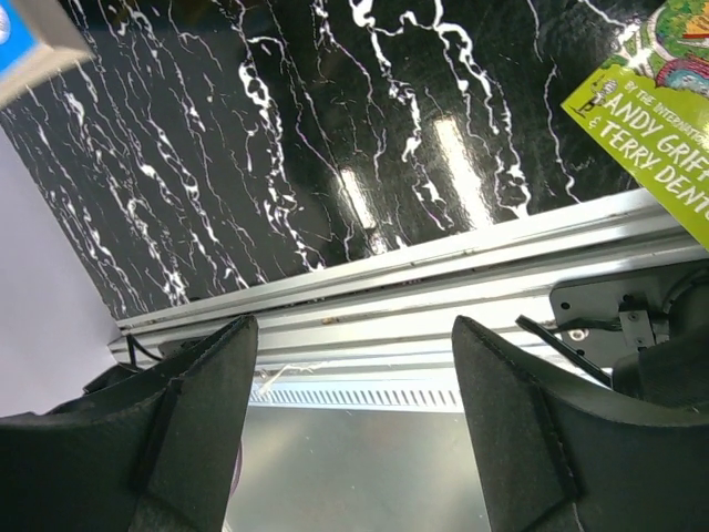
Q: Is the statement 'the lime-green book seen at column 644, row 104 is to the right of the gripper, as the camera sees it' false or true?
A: true
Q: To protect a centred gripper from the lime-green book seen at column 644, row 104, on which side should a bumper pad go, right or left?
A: right
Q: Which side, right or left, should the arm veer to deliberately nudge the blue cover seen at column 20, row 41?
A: left
